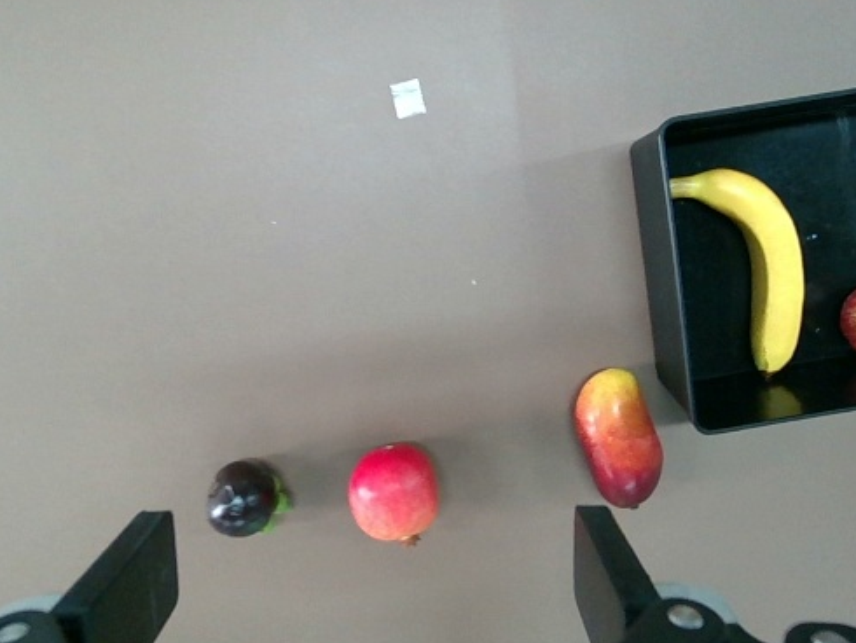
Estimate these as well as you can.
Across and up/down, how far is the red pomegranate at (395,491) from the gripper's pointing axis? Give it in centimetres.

1.1 cm to the left; 15.4 cm down.

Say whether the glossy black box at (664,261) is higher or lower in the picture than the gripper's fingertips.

Higher.

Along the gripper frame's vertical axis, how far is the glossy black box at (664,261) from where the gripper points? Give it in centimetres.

3.6 cm up.

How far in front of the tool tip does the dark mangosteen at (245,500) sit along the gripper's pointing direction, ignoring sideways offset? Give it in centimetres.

Approx. 38.4 cm.

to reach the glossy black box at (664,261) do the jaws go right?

Yes.

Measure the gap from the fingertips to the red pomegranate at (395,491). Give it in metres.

Approx. 0.407 m.

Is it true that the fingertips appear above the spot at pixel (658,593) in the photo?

Yes.

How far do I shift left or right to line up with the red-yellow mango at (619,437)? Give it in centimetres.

17.3 cm to the right.

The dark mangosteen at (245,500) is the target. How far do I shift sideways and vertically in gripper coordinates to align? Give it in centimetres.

13.7 cm to the left; 16.6 cm down.

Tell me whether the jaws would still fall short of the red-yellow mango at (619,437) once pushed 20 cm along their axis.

Yes.

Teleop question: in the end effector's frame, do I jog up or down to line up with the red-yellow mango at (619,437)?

Down.

